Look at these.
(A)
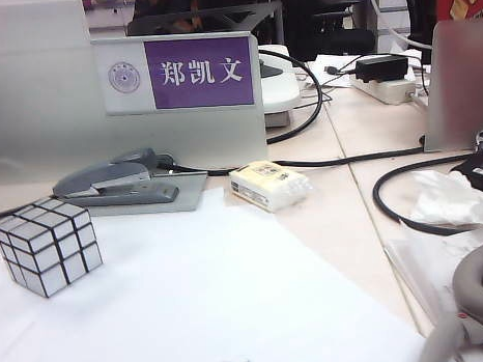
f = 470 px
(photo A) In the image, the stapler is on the left.
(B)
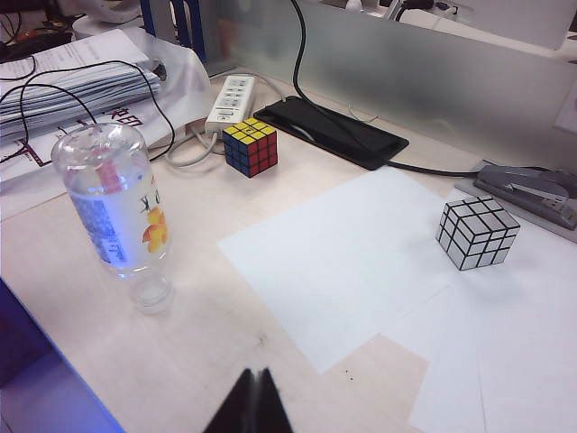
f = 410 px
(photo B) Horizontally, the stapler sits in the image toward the right.
